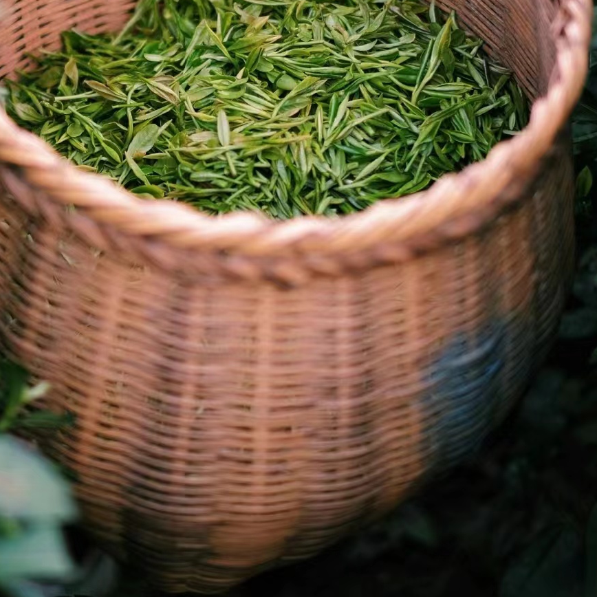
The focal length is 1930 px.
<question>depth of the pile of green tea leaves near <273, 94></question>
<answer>From the viewpoint of this photo, the pile of green tea leaves near <273, 94> is 35.0 inches away.</answer>
